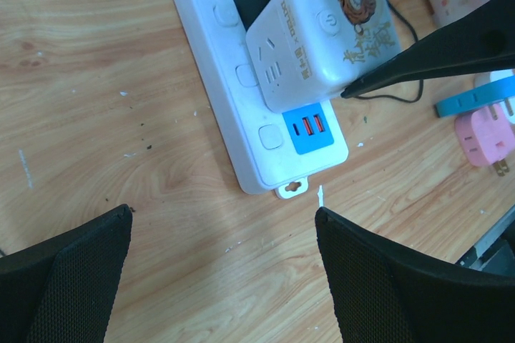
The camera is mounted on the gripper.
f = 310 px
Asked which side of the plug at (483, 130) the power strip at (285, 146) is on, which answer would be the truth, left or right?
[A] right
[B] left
[B]
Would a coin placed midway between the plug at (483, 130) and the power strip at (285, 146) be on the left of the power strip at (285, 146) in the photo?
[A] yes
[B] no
[B]
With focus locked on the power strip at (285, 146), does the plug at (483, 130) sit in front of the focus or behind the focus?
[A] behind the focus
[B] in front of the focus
[A]
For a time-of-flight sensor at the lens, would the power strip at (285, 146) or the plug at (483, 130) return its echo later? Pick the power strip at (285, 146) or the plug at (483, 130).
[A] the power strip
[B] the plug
[B]
